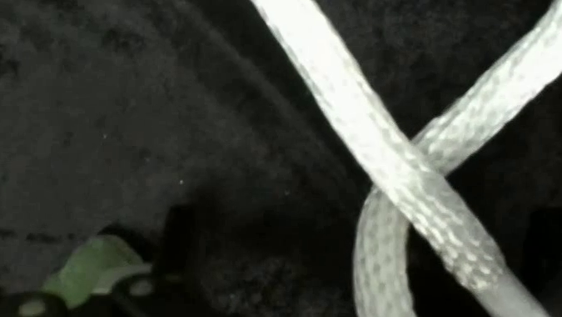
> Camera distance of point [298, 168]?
17.6 centimeters
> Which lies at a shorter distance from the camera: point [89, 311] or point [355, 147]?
Point [89, 311]
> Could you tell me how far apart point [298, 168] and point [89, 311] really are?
7.9 centimeters
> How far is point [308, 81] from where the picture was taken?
16.5 centimeters
